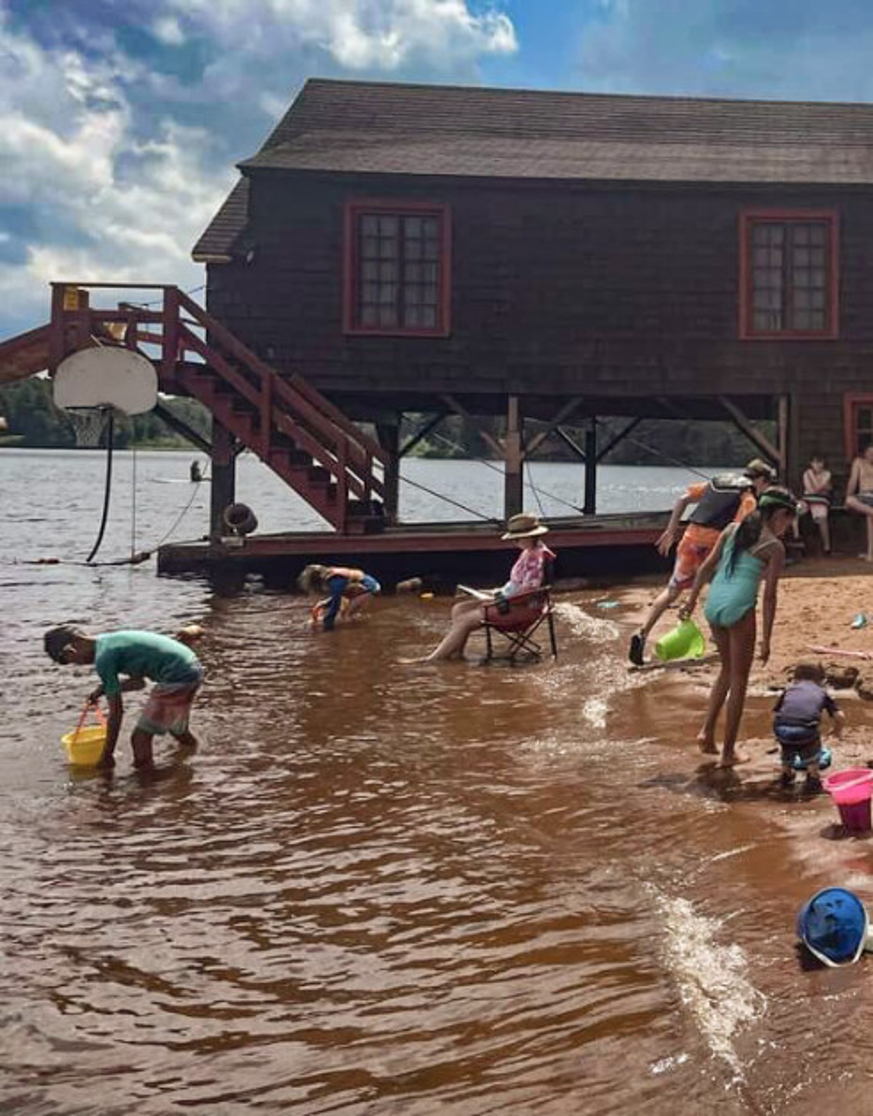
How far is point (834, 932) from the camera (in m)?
4.031
